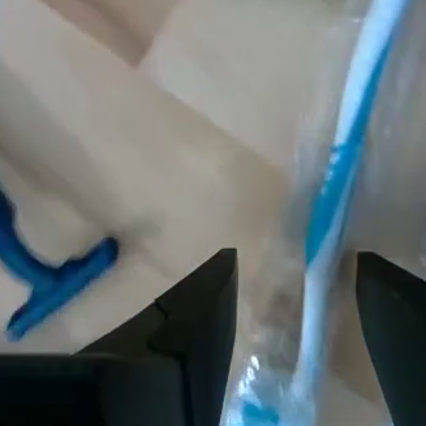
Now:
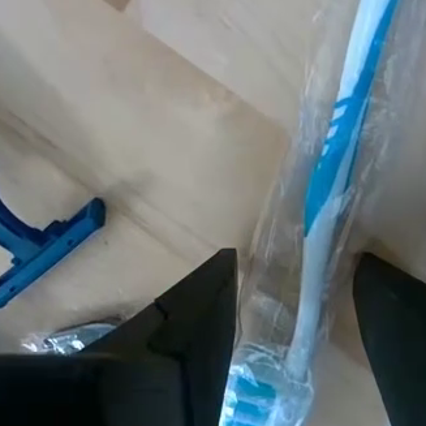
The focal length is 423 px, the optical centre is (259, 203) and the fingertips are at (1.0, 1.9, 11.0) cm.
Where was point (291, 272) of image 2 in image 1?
[293, 303]
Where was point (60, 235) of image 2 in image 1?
[76, 271]
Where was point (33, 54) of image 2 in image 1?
[54, 104]
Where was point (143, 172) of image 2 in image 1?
[154, 213]
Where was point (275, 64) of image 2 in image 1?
[274, 116]
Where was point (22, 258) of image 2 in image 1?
[40, 293]
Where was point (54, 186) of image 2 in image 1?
[72, 228]
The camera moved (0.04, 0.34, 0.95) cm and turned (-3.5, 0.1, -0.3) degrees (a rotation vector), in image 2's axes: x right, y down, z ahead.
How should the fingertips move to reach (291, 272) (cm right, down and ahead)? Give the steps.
In image 1: (293, 303)
Lens distortion: small
Without the rotation = (293, 303) rotated by (3.5, -0.1, 0.3) degrees = (291, 276)
Disparity in y = 276 - 272 = 4 px, too small to triangulate
Estimated depth ≈ 10.9 cm
Right of the camera = (x - centre x) × depth / focal length = (291 - 259) × 10.9 / 423 = 0.8 cm
Down from the camera = (y - centre y) × depth / focal length = (272 - 203) × 10.9 / 423 = 1.8 cm
Offset = (right, down, depth) - fingertips = (0.8, 1.8, 10.9) - (1.0, 1.9, 11.0) = (-0.2, -0.1, -0.1) cm
Between the fingers? yes
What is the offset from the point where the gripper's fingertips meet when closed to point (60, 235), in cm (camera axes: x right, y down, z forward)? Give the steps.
In image 1: (76, 271)
Lens distortion: small
Without the rotation = (76, 271) rotated by (3.5, -0.1, 0.3) degrees = (76, 244)
Disparity in x = 76 - 60 = 16 px
Pixels from centre = 76 - 259 = -183 px
Depth = (focal length × move right - pixels from centre × move ahead) / disparity = (423 × 0.04 - (-183) × 0.95) / 16 = (16.92 - (-173.85)) / 16 = 190.77 / 16 = 11.9 cm
Right of the camera = (x - centre x) × depth / focal length = (60 - 259) × 11.9 / 423 = -5.6 cm
Down from the camera = (y - centre y) × depth / focal length = (235 - 203) × 11.9 / 423 = 0.9 cm
Offset = (right, down, depth) - fingertips = (-5.6, 0.9, 11.9) - (1.0, 1.9, 11.0) = (-6.6, -1.0, 0.9) cm
Between the fingers? no
